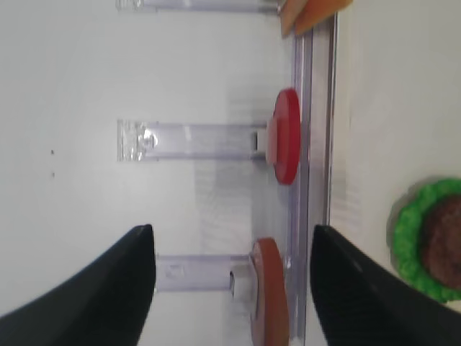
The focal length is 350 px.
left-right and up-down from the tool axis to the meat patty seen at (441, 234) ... right by 192 millimetres and down by 114 millimetres
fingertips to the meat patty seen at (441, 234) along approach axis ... 171 millimetres
